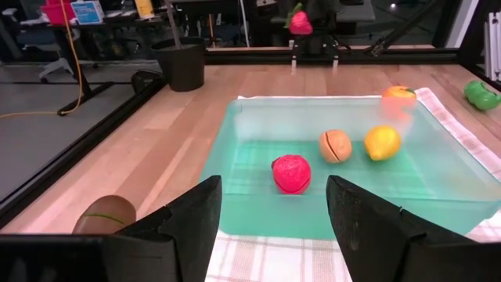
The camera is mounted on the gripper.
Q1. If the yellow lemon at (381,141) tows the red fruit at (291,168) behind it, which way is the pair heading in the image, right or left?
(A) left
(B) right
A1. B

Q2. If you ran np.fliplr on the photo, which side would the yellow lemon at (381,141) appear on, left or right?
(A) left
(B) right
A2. A

